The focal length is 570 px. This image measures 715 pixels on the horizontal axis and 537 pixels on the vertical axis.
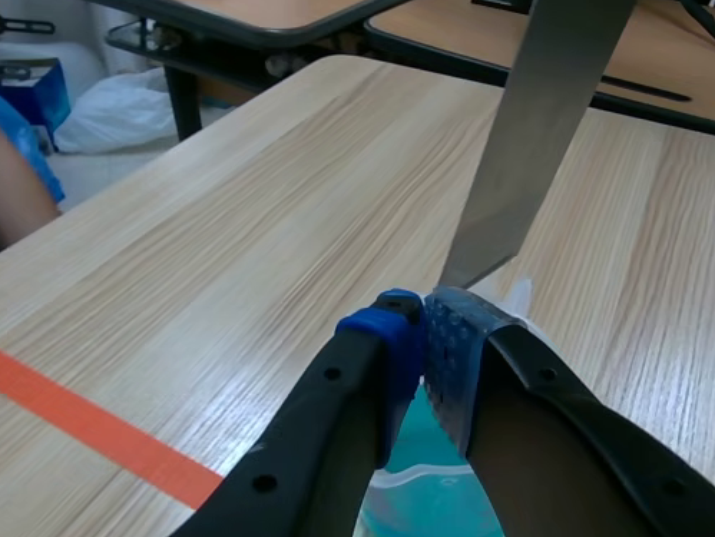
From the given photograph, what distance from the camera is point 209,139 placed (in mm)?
550

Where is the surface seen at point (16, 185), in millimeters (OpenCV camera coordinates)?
(-352, -86, 595)

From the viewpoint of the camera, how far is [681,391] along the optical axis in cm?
31.8

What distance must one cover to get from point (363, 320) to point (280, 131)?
48.5 centimetres

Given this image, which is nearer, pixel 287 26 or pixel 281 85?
pixel 281 85

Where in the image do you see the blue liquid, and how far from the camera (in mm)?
(432, 501), 202 mm

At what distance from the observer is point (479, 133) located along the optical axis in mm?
567

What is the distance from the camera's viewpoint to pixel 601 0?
144mm

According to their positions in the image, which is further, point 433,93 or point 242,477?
point 433,93

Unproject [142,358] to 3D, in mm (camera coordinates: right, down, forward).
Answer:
(-129, 55, 341)

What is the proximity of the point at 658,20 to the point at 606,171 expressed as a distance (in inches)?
20.09

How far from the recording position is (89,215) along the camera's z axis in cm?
45.5

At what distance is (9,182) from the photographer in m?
0.591

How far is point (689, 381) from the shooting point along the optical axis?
0.324 m

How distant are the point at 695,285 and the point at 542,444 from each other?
37.7cm

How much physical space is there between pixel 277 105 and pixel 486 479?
563 millimetres

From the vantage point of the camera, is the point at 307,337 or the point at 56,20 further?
the point at 56,20

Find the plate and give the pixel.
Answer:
[560, 95]

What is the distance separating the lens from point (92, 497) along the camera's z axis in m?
0.273
